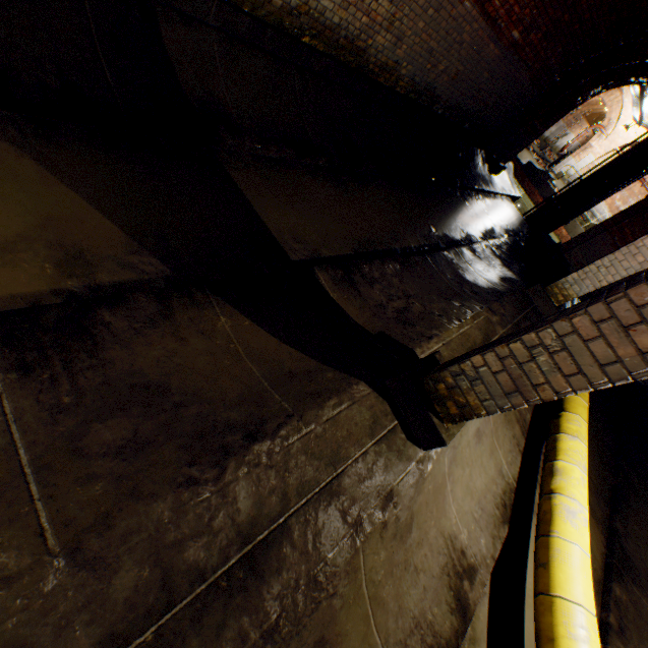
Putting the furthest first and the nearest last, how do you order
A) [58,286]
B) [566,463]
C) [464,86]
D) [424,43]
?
[464,86] > [424,43] > [566,463] > [58,286]

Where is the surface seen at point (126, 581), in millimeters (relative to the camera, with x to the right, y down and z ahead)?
(-795, 1037, 1310)

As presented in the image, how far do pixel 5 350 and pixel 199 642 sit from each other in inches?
65.5

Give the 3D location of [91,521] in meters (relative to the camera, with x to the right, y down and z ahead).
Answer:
(-0.97, 0.82, 1.36)

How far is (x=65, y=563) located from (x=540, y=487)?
4254 millimetres

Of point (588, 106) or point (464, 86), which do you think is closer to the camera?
point (464, 86)

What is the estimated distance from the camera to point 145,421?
178cm

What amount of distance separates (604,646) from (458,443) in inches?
117

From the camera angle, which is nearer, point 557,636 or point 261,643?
point 261,643

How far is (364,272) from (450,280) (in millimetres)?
1926

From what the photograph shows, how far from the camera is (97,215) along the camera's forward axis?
7.95ft

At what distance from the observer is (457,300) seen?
184 inches

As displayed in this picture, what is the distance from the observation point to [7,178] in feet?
7.12

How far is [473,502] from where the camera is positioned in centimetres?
319

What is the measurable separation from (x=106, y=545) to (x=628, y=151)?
54.3ft

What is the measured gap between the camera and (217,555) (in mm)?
1523

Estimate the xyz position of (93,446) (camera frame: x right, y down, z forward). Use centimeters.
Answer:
(-114, 60, 160)

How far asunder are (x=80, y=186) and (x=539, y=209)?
15607 millimetres

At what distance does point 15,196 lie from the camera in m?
2.15

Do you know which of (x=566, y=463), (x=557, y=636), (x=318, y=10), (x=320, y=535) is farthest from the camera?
(x=318, y=10)

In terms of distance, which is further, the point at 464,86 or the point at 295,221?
the point at 464,86

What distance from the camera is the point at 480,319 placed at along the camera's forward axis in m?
4.43

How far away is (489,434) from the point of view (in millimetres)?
3741
